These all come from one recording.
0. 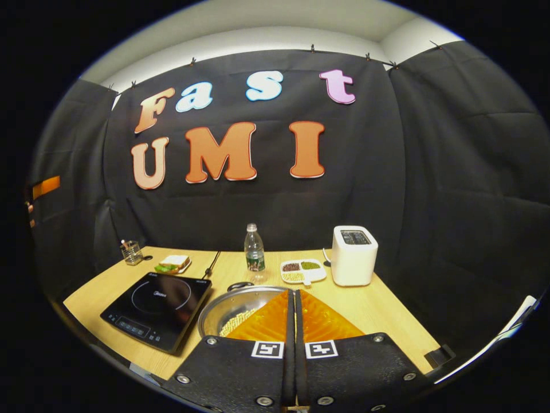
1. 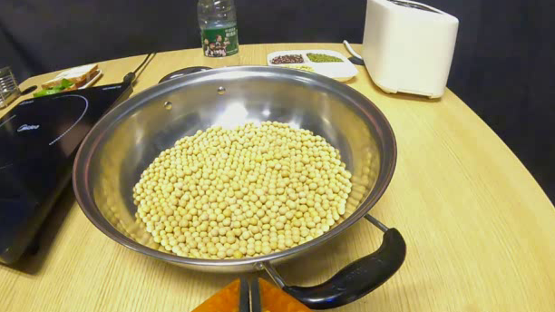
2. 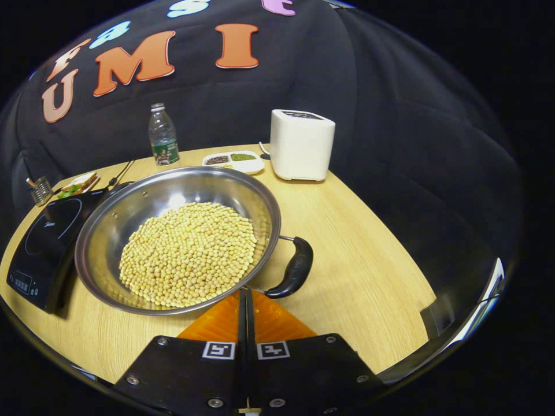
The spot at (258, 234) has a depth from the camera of 8.8 inches.
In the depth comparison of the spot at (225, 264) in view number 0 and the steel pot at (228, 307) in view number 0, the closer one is the steel pot at (228, 307) in view number 0.
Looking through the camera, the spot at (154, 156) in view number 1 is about 10.6 inches away.
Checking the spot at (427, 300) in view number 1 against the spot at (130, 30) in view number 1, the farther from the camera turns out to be the spot at (130, 30) in view number 1.
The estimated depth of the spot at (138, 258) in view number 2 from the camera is 6.9 inches.
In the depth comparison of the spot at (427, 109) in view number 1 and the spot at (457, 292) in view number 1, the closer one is the spot at (457, 292) in view number 1.
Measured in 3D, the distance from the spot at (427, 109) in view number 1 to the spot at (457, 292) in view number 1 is 12.2 inches.
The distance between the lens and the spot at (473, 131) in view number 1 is 13.6 inches.
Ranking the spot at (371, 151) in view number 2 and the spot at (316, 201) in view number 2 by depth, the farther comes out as the spot at (371, 151) in view number 2.
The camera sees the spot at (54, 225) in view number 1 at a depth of 8.2 inches.
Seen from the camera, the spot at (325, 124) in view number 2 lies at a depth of 12.8 inches.
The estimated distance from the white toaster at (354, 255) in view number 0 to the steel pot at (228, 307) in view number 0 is 14.2 inches.
